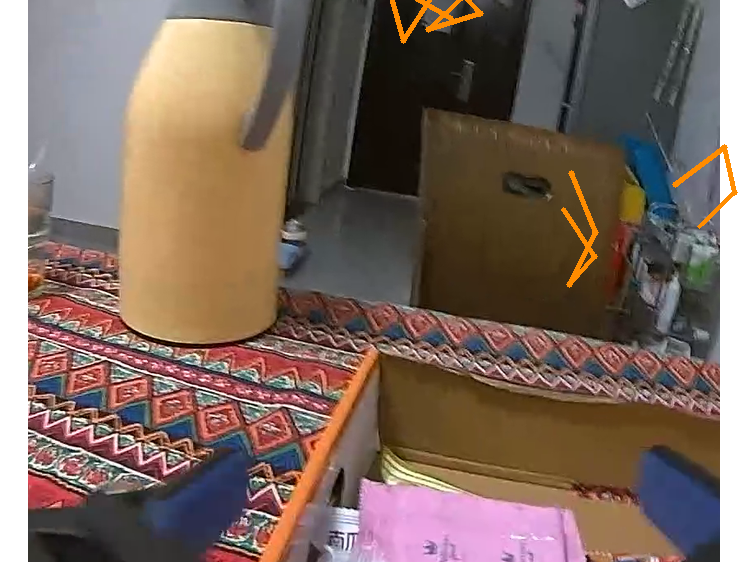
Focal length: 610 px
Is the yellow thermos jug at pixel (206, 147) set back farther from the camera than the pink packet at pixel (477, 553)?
Yes.

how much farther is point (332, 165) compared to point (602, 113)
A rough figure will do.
Roughly 1775 millimetres.

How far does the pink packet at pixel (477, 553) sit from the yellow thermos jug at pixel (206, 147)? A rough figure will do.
Roughly 328 millimetres.

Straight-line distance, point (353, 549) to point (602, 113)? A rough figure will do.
Roughly 2852 millimetres.

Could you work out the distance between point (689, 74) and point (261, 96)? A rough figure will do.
Roughly 2785 millimetres.

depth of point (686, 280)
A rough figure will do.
Roughly 1752 millimetres.

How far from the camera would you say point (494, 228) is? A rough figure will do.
Roughly 1048 millimetres.

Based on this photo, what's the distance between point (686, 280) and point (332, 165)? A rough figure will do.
Roughly 3120 millimetres.

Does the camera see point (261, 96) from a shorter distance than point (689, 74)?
Yes.

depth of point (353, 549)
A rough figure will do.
Roughly 205 millimetres.

